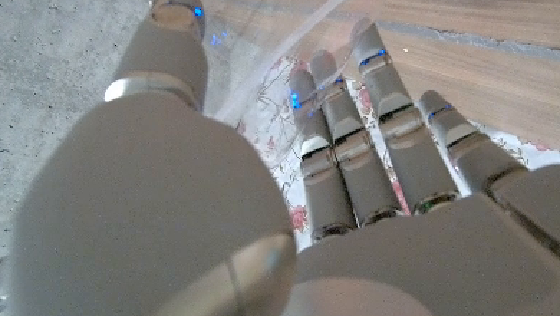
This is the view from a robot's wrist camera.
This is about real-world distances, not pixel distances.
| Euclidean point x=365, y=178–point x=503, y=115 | 34 cm. |
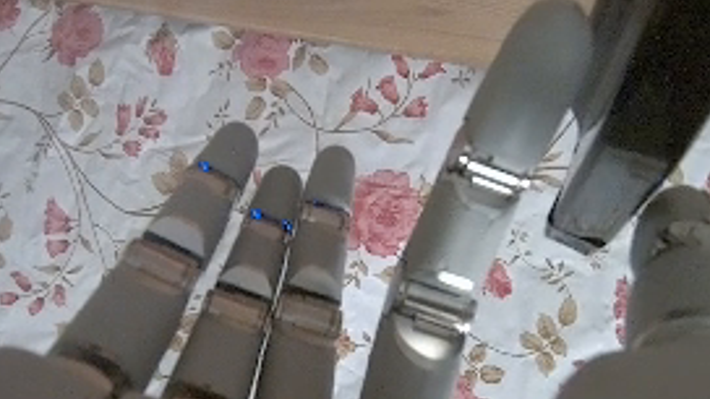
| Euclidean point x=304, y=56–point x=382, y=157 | 12 cm. |
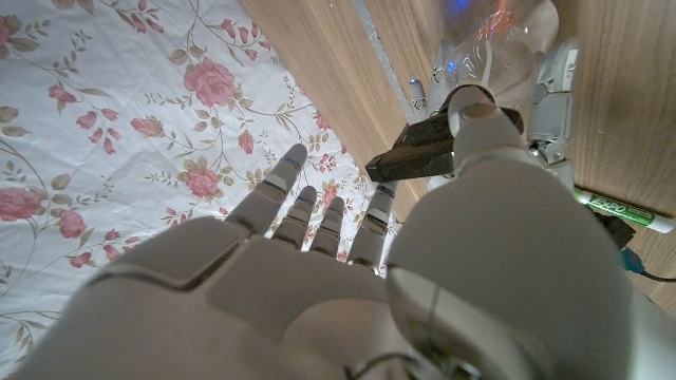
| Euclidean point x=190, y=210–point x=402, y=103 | 45 cm. |
